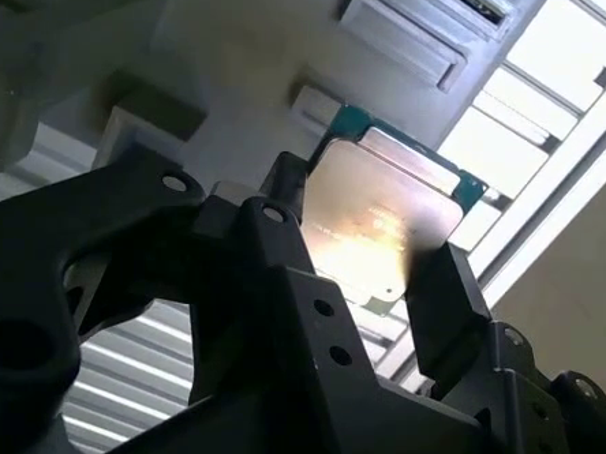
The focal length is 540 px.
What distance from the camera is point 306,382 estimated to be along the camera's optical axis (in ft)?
0.23

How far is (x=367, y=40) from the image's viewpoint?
0.781 feet

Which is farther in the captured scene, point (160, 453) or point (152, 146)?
point (152, 146)

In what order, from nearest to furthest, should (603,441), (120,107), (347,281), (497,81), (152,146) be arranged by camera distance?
(603,441), (347,281), (120,107), (497,81), (152,146)

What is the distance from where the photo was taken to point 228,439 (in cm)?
6.7

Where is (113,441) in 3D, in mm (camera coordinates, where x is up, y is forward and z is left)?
(-161, 414, 141)

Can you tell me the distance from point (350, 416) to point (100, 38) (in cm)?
16.6

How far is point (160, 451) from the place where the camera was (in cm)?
6.2

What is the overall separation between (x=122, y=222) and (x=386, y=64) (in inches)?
7.42

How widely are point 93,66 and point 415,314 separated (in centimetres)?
13.7

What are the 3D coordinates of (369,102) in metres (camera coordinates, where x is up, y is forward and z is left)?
(0.060, 0.260, -0.032)

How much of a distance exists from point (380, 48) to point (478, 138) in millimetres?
73

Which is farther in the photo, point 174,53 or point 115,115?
point 174,53

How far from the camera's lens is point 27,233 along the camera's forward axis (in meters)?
0.08

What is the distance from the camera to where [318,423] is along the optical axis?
2.55 inches

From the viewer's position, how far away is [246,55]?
0.26 metres

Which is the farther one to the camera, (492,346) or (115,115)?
(115,115)

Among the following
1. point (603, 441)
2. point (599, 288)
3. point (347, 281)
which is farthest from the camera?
point (599, 288)

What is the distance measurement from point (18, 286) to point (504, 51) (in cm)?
23.4

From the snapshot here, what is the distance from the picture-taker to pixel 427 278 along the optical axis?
0.15 m

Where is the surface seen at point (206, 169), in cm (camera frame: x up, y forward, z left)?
(3.0, 28.8, 5.0)

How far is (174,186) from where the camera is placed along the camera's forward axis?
0.11m
